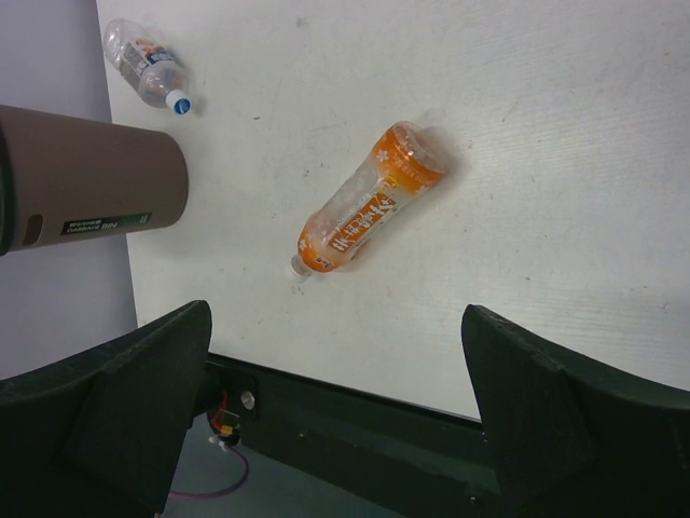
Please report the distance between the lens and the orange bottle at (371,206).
Roughly 404 millimeters from the viewpoint.
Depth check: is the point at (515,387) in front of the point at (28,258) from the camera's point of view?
yes
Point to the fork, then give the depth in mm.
I don't see the fork anywhere in the frame.
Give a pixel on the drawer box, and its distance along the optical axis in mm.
The camera can't see the drawer box from here.
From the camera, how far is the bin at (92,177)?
Around 518 millimeters.
